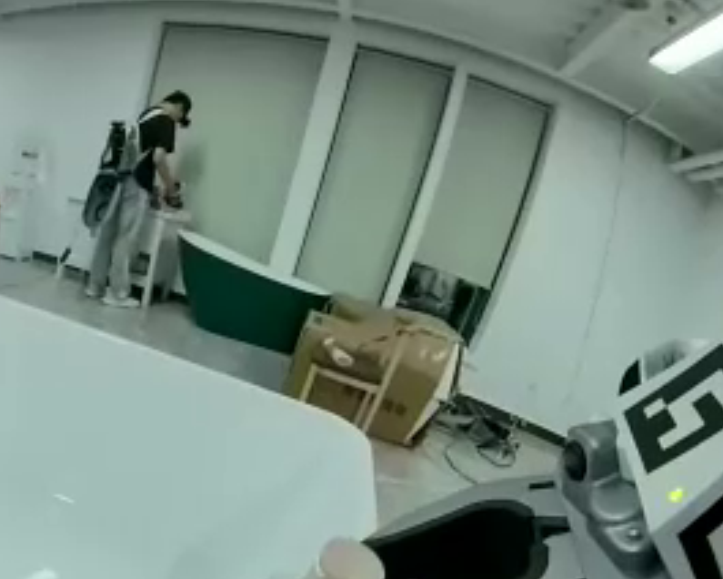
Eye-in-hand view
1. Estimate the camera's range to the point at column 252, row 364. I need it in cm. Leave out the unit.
277.2
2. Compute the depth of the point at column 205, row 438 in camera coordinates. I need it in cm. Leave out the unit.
84.6
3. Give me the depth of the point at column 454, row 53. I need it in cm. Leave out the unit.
353.9
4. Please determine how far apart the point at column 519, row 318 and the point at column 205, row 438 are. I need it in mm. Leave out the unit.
3353
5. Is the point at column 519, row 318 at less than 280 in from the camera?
yes
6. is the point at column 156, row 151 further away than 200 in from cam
no
